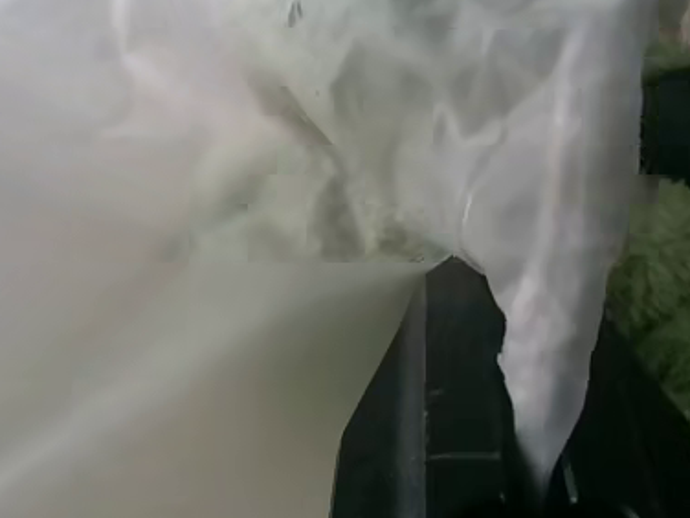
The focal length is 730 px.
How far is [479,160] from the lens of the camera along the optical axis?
0.072 metres

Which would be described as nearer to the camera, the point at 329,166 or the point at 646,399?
the point at 646,399

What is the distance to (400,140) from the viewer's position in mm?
83

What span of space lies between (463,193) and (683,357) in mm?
30

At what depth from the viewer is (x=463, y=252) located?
7.6cm

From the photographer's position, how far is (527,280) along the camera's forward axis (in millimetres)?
66

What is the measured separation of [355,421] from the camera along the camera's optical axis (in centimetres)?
6.6

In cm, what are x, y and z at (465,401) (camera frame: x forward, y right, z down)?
(6.2, 1.0, 1.2)

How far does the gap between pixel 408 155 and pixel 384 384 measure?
0.028 meters

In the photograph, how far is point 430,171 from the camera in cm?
7.9

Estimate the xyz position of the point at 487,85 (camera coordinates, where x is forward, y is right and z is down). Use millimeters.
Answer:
(73, 15, -18)

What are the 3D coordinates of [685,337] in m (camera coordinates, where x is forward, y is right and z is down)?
(0.075, 0.037, 0.008)

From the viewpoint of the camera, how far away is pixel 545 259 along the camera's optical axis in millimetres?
64

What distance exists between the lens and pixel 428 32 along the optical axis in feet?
0.263

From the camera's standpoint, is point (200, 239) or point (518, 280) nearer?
point (518, 280)

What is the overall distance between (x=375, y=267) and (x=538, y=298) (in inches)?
1.71

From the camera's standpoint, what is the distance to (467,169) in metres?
0.073
